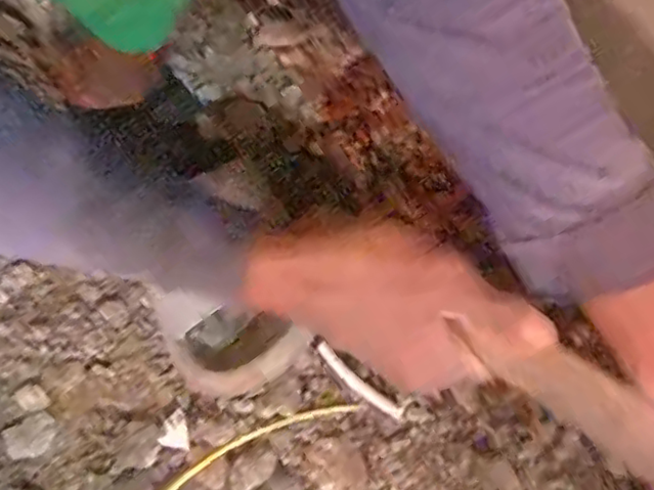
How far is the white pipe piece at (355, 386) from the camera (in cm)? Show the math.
Opposite edges: (315, 348), (404, 420)
Real size ≈ 7.8 cm
Size in the image = √((404 - 315)² + (420 - 348)²) = 114 px
Focal length ≈ 660 px
Depth = focal length × real size / size in the image = 660 × 7.8 / 114 = 45.2 cm
